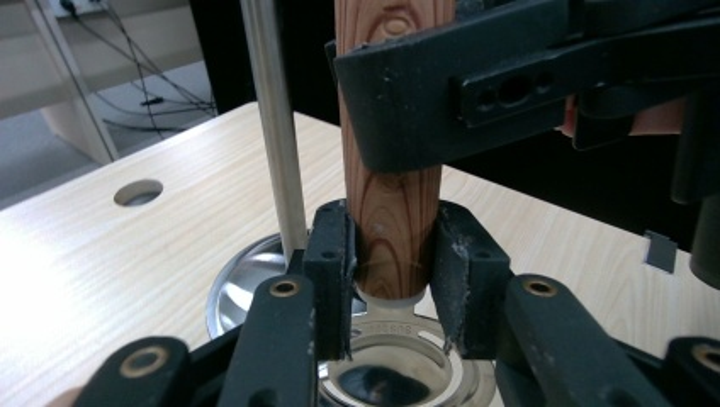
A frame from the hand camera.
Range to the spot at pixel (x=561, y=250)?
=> ~34.4 cm
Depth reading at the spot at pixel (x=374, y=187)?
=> ~8.7 cm
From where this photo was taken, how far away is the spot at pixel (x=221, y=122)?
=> ~53.0 cm
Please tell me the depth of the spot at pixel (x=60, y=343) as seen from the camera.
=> ~26.2 cm
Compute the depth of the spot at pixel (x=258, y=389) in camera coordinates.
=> ~4.8 cm
